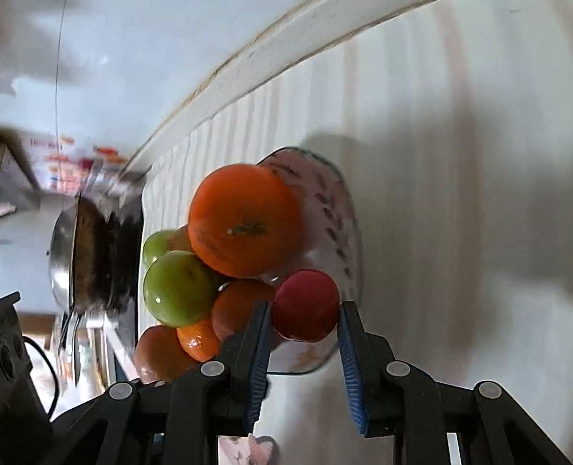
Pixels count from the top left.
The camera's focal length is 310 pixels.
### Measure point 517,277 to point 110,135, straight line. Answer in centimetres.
60.2 centimetres

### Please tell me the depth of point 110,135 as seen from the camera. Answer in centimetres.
48.2 centimetres

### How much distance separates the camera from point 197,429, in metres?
0.056 metres

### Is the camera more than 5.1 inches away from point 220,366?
No

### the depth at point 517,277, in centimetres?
11.4 centimetres

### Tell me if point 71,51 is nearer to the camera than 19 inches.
Yes

